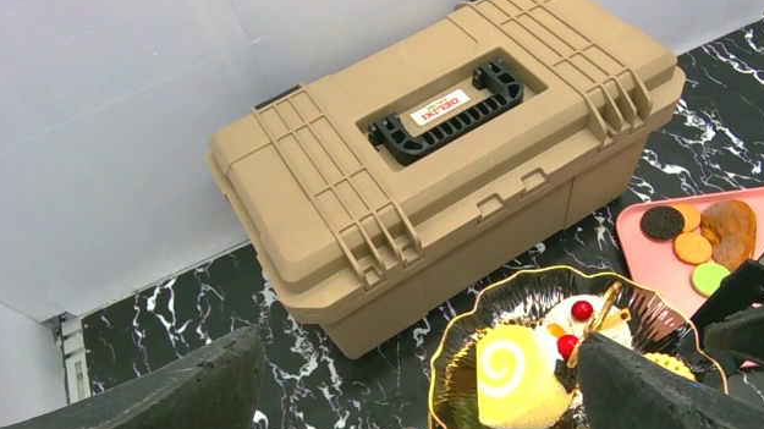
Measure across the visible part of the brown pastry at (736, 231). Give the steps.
True size: about 5.5 cm
Opposite edges: (710, 243), (756, 222)
Apparent size = sqrt((756 - 710)^2 + (243 - 222)^2) = 51 px
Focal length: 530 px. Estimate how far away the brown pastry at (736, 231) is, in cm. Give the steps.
Depth = focal length * true size / apparent size = 530 * 5.5 / 51 = 57.2 cm
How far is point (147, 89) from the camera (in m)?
0.539
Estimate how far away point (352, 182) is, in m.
0.458
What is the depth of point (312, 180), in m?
0.468
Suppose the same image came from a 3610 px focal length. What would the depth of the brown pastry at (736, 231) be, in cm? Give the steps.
Depth = focal length * true size / apparent size = 3610 * 5.5 / 51 = 389.3 cm
